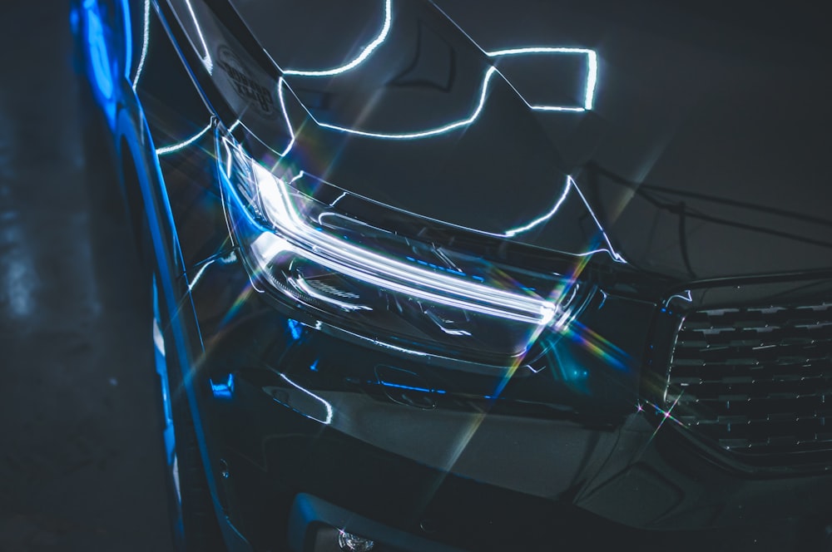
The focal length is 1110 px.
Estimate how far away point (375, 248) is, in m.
1.697
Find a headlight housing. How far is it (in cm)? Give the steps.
Pixel: (383, 270)
Endpoints: (226, 207), (556, 333)
Apparent size = √((556 - 226)² + (333 - 207)²) = 353 px
True size ≈ 53.9 cm
Depth = focal length · true size / apparent size = 1110 · 53.9 / 353 = 169.5 cm
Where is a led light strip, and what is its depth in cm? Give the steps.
Pixel: (381, 264)
Endpoints: (264, 209), (543, 324)
Apparent size = √((543 - 264)² + (324 - 209)²) = 302 px
True size ≈ 46.2 cm
Depth = focal length · true size / apparent size = 1110 · 46.2 / 302 = 169.8 cm
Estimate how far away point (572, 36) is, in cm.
203.6
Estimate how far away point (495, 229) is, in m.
1.687
